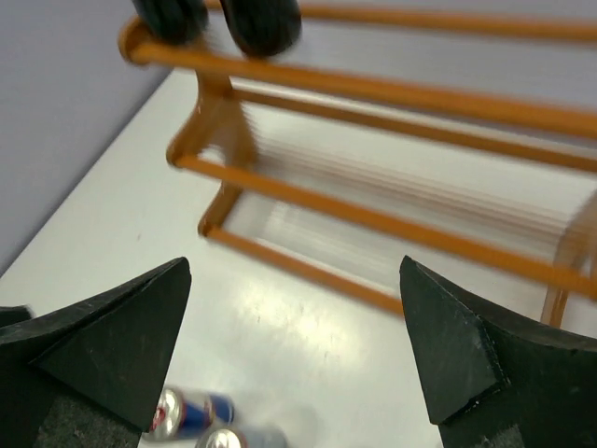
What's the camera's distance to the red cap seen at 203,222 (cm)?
Not in view
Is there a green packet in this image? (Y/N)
N
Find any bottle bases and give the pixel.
173,14
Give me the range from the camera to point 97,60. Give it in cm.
71.4
